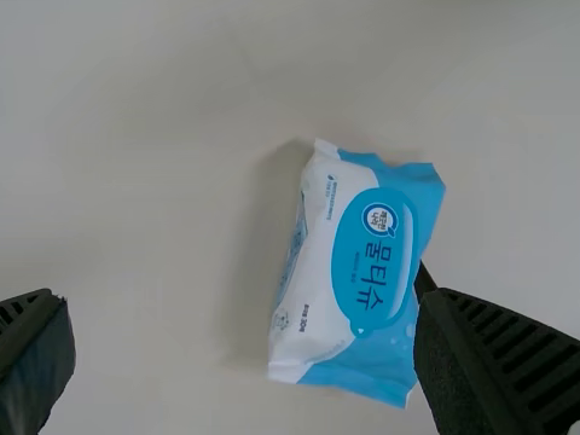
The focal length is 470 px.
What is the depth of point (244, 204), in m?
0.297
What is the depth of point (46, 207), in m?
0.276
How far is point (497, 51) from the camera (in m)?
0.348
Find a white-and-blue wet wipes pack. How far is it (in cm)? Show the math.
Location: (342, 331)
Edge pixels: (288, 258), (412, 284)
Apparent span = sqrt((412 - 288)^2 + (284 - 258)^2) = 127 px
Physical span: about 6.9 cm
Distance from the camera = focal length * physical span / apparent span = 470 * 6.9 / 127 = 25.5 cm
